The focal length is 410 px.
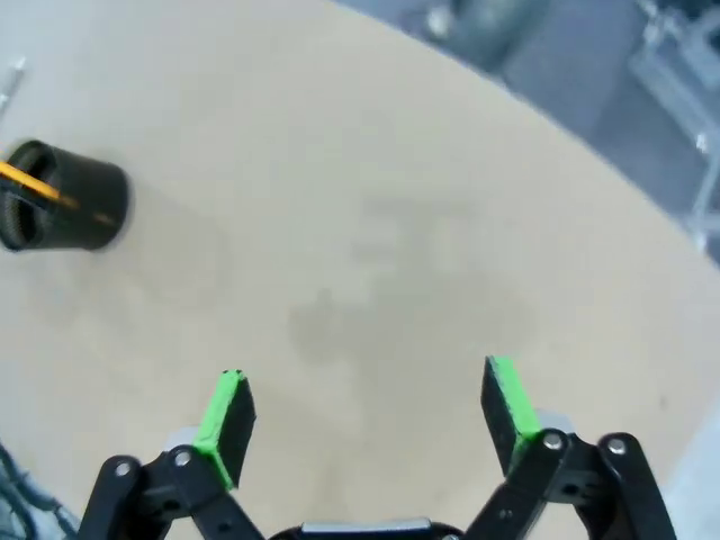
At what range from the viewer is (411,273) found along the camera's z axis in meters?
0.30

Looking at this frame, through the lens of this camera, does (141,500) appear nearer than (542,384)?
Yes

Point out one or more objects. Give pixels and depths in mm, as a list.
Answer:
- orange pencil-like pen (44, 187): 234 mm

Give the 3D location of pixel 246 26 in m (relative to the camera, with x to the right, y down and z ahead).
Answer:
(-0.098, -0.217, 0.295)

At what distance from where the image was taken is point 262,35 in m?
0.29

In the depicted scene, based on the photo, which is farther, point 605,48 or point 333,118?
point 605,48

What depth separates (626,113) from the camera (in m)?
1.08

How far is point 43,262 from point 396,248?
33.2 centimetres

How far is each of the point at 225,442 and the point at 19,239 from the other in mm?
268

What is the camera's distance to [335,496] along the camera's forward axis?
31.4cm

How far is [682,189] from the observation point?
1101 mm

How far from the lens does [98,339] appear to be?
1.018 ft

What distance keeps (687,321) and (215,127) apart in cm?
45.5

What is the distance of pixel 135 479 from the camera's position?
3.22 inches

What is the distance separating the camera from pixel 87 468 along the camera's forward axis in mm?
320

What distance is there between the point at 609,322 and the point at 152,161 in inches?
15.98

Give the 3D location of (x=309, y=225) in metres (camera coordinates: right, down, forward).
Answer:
(-0.038, -0.039, 0.300)

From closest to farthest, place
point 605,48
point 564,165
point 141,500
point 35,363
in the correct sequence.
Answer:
point 141,500 < point 564,165 < point 35,363 < point 605,48
